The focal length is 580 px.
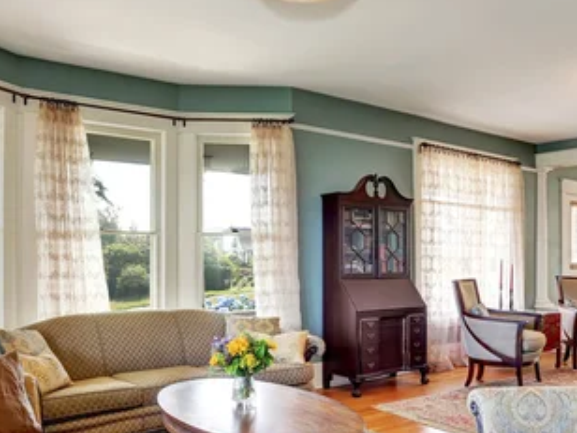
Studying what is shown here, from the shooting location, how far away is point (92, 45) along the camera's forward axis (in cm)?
417

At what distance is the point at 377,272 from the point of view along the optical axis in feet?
18.1

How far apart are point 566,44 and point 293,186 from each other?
2.32 m

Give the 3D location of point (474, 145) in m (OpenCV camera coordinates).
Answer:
(2.21, -0.83, 7.03)

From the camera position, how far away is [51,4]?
3497 millimetres

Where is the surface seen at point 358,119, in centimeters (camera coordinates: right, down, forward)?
(69, -96, 585)

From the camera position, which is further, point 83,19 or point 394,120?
point 394,120

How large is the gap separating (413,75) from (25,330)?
357 cm

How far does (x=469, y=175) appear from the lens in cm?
680

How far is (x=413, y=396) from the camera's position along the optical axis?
16.4 ft

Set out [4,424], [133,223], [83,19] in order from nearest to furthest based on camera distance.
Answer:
[4,424] < [83,19] < [133,223]

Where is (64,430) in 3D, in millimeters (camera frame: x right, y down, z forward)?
(-1268, 1208, 3153)

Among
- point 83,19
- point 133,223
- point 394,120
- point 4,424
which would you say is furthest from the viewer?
point 394,120

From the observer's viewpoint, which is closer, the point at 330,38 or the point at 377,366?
the point at 330,38

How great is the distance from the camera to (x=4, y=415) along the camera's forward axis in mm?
2422

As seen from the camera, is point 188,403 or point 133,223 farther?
point 133,223

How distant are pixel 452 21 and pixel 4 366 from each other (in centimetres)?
327

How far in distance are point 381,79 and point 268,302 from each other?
2.14 metres

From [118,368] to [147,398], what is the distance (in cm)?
51

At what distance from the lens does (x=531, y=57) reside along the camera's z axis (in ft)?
14.7

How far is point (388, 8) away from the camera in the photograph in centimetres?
360

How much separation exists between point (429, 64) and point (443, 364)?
3240mm

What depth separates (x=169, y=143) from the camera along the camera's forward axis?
4.96 metres
